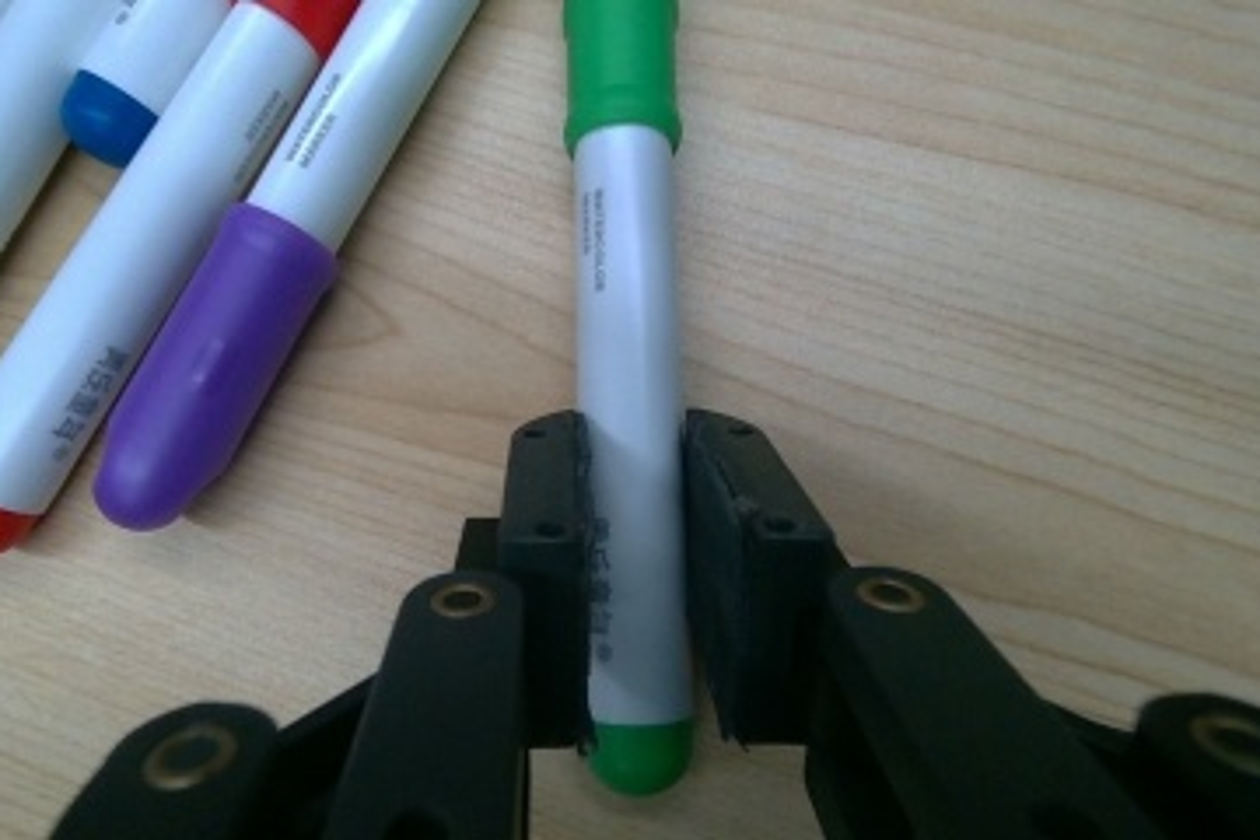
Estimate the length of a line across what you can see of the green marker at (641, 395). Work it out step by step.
Real size ≈ 1.2 cm
Endpoints: (580, 397), (682, 395)
Apparent size = √((682 - 580)² + (397 - 395)²) = 102 px
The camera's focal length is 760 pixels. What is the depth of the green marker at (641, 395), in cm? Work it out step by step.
Depth = focal length · real size / apparent size = 760 · 1.2 / 102 = 8.9 cm
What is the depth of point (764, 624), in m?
0.071
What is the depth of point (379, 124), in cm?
11.3
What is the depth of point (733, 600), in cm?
7.3
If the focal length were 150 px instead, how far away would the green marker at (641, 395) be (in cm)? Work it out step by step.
Depth = focal length · real size / apparent size = 150 · 1.2 / 102 = 1.8 cm
